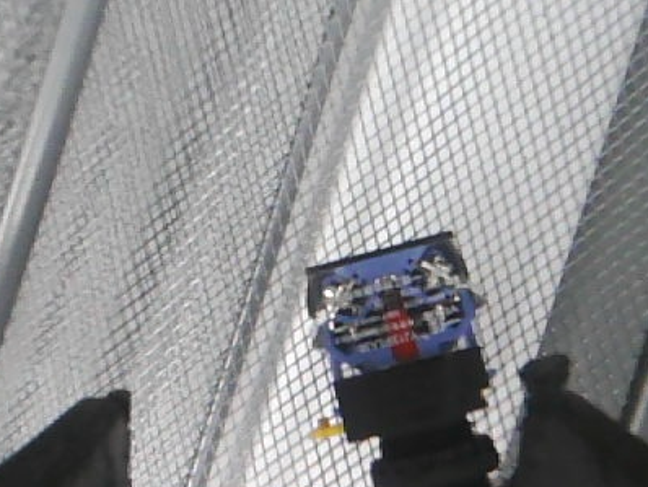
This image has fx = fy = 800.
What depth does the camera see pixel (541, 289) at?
~28.4 cm.
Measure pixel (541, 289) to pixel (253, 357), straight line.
~10.8 cm.
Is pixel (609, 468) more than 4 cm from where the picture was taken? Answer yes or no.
Yes.
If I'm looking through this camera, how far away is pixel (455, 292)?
~17.9 cm.
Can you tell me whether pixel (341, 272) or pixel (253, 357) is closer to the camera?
Pixel (341, 272).
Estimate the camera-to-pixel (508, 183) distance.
~28.7 cm.
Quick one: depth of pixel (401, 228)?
~29.3 cm.
